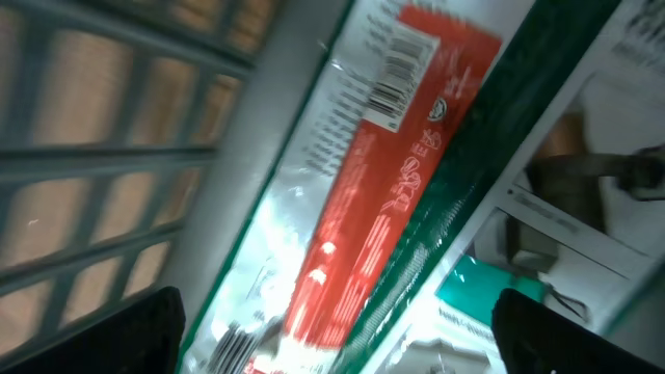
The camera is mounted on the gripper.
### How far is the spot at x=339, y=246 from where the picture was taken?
approx. 134 millimetres

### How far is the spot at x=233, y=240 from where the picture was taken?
approx. 145 millimetres

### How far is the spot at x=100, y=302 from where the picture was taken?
approx. 151 millimetres

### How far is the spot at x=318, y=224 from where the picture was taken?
approx. 135 millimetres

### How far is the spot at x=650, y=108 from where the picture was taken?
approx. 105 millimetres

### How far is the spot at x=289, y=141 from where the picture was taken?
approx. 132 millimetres

